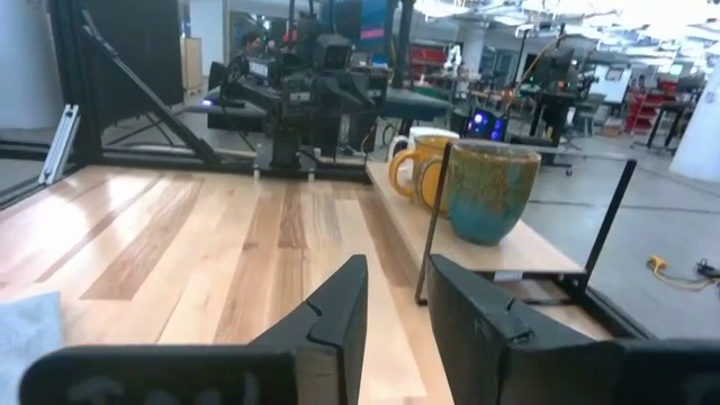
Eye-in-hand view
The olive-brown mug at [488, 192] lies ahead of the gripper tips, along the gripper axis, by 30 centimeters.
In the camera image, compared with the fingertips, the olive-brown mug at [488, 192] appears higher.
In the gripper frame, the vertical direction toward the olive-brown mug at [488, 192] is down.
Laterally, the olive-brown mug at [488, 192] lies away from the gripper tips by 13 centimeters to the right.
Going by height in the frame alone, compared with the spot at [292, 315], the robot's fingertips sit higher.
